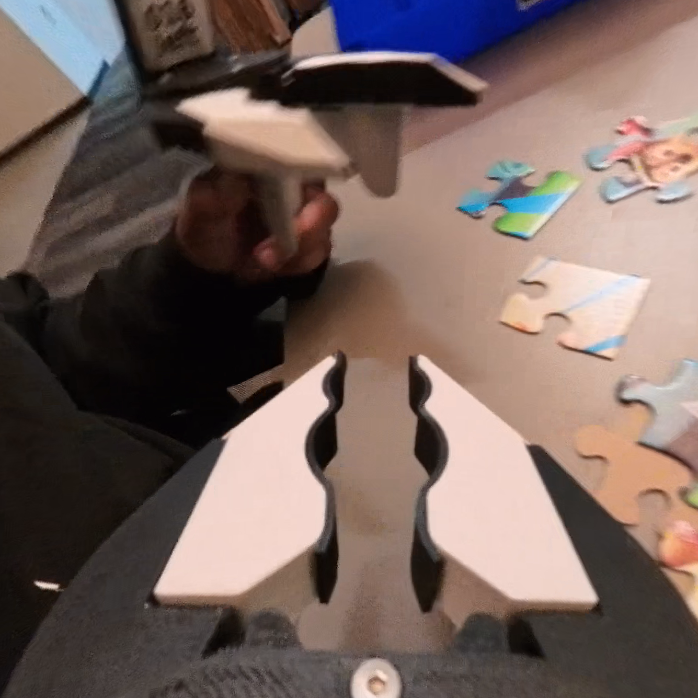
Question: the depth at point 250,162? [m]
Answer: 0.166 meters

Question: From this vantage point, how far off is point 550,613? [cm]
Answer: 5.6 centimeters

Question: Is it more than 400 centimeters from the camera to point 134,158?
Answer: no

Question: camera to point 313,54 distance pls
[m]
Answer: 0.487 meters

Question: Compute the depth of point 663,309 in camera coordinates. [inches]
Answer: 7.4 inches

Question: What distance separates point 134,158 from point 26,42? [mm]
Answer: 1534 millimeters

